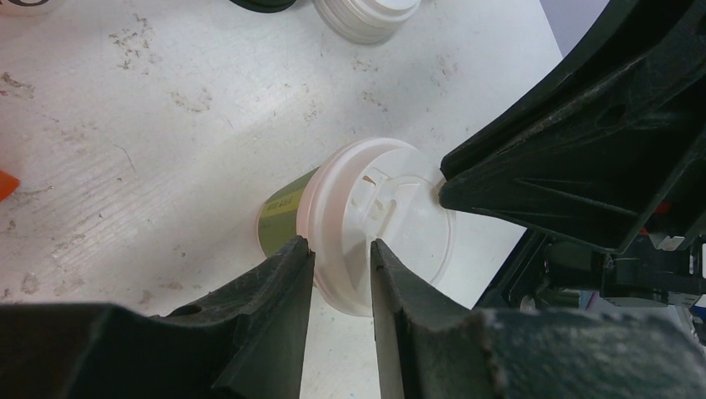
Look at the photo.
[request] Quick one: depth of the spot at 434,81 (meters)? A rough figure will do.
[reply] Roughly 0.37 m.
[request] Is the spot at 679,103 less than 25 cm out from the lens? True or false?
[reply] True.
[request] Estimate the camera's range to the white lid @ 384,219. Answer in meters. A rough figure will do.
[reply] I'd estimate 0.16 m.
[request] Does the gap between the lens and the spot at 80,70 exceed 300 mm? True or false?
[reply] False.
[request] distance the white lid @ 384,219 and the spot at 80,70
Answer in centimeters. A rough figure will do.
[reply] 20 cm
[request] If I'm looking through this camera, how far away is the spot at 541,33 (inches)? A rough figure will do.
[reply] 20 in, roughly.
